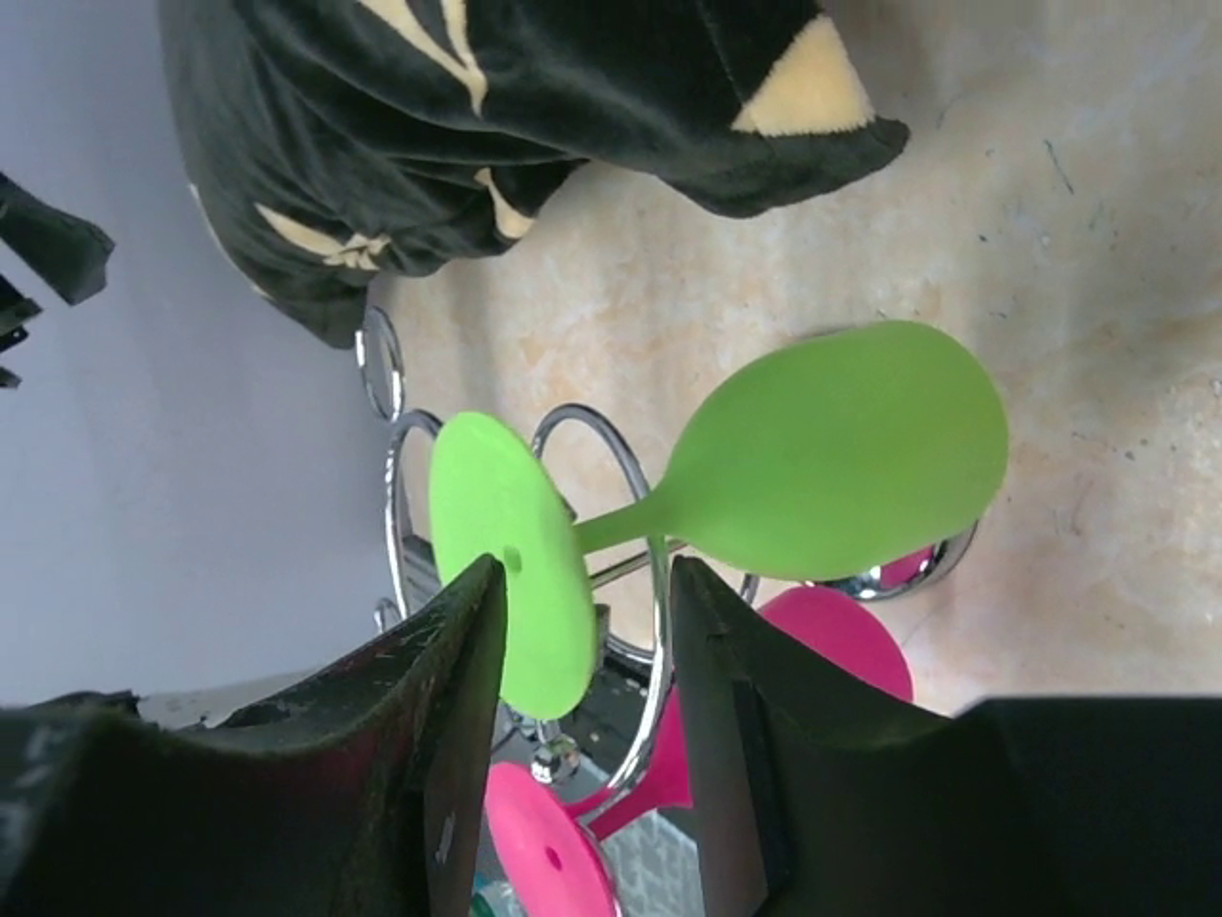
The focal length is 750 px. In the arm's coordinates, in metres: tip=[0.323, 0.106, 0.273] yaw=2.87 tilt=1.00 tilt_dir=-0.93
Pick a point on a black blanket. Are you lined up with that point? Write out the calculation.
Black blanket: pixel (363, 138)
Where the gripper would land if lowered vertically: (882, 463)
Gap right in the picture ≈ -0.309 m
Gap up in the picture ≈ 0.103 m
Picture right, in the arm's axes = (cos(yaw), sin(yaw)) = (cos(2.87), sin(2.87)) = (-0.963, 0.268)
Picture up, in the arm's axes = (-sin(yaw), cos(yaw)) = (-0.268, -0.963)
Move = gap right × picture right + gap up × picture up = -0.309 × (-0.963, 0.268) + 0.103 × (-0.268, -0.963) = (0.270, -0.182) m
Goal = tip + move = (0.323, 0.106) + (0.270, -0.182) = (0.593, -0.076) m
Length of the move = √(0.270² + (-0.182)²) = 0.326 m
Lined up (within 0.02 m)? 0.326 ≥ 0.02, so no
